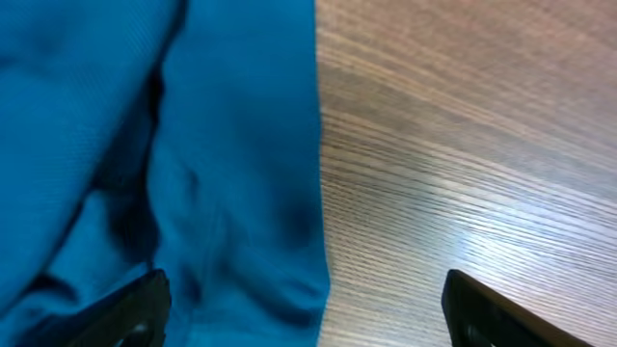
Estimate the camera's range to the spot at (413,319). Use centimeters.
14.8 centimeters
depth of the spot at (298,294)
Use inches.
5.1 inches
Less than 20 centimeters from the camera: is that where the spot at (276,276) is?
Yes
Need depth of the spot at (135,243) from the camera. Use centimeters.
11.9 centimeters
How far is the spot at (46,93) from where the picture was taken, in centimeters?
10.3 centimeters
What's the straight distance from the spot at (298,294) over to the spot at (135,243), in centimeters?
6.7 centimeters
